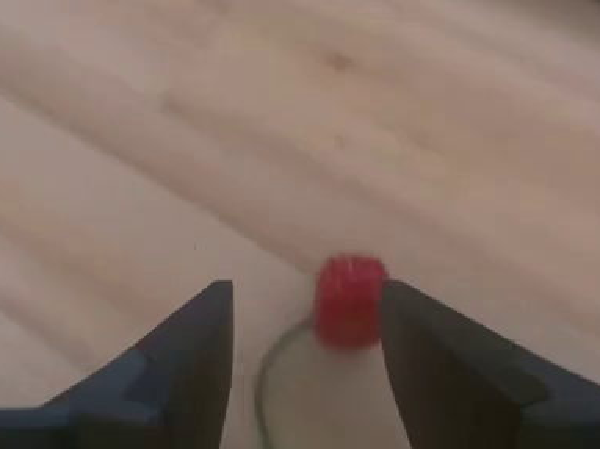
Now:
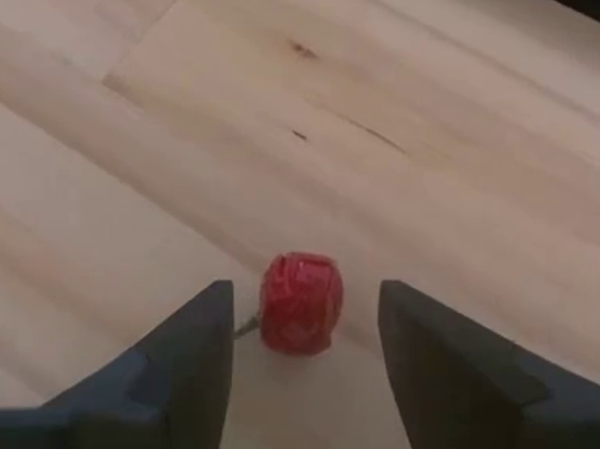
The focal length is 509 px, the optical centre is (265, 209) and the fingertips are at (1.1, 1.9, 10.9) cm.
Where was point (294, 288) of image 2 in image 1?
[344, 288]
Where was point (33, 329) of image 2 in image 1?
[99, 329]
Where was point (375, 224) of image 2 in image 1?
[419, 223]
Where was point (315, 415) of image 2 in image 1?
[368, 407]
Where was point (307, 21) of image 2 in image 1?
[343, 31]
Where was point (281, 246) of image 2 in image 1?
[329, 248]
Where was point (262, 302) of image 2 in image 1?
[315, 302]
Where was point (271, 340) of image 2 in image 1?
[324, 336]
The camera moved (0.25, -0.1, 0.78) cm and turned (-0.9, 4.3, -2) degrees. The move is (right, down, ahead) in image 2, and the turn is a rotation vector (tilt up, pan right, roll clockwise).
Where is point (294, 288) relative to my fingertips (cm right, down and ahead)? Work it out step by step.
Same point in image 1: (344, 288)
Lens distortion: small
Corrected for the turn = (344, 288) rotated by (0.9, -4.3, 2) degrees = (303, 281)
Disparity in x = 303 − 294 = 9 px, too small to triangulate
Estimated depth ≈ 11.7 cm
Right of the camera = (x − centre x) × depth ÷ focal length = (294 − 265) × 11.7 ÷ 509 = 0.7 cm
Down from the camera = (y − centre y) × depth ÷ focal length = (288 − 209) × 11.7 ÷ 509 = 1.8 cm
From the fingertips = (right, down, depth) − fingertips = (0.7, 1.8, 11.7) − (1.1, 1.9, 10.9) = (-0.4, -0.1, 0.8) cm
Between the fingers? maybe
